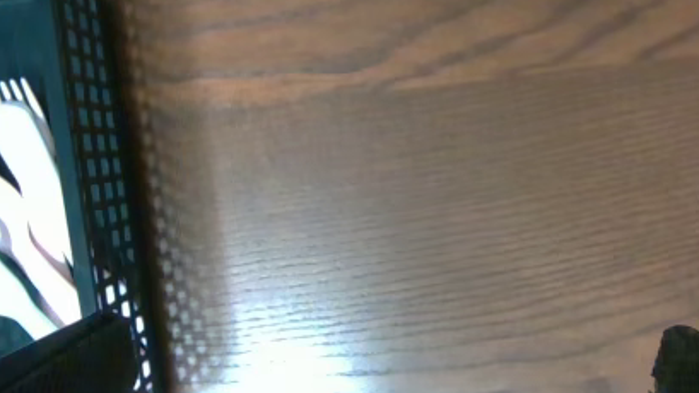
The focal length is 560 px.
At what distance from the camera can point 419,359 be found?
1.066 feet

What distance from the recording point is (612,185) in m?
0.31

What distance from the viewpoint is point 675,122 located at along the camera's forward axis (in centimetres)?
30.2

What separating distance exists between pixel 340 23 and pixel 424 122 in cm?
7.3

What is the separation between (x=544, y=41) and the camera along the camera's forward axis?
30.2 centimetres

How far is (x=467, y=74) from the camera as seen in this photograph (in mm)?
307

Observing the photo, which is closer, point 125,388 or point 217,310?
point 125,388

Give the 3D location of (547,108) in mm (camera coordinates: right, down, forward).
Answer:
(113, -50, 306)

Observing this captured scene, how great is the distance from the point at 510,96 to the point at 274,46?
0.14m

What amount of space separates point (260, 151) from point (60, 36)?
11.6 cm

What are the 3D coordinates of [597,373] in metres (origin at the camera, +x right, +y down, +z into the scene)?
(0.145, 0.103, 0.319)

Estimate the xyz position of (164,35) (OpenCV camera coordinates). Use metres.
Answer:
(-0.104, -0.092, 0.316)

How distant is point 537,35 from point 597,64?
0.125 feet

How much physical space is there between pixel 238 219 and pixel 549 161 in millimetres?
181

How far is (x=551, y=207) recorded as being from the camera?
12.26 inches

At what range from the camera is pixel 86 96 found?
0.26 metres

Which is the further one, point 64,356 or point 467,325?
point 467,325

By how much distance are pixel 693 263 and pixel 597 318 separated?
6.4 centimetres

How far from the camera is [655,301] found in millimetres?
312

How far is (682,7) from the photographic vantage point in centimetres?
29.5
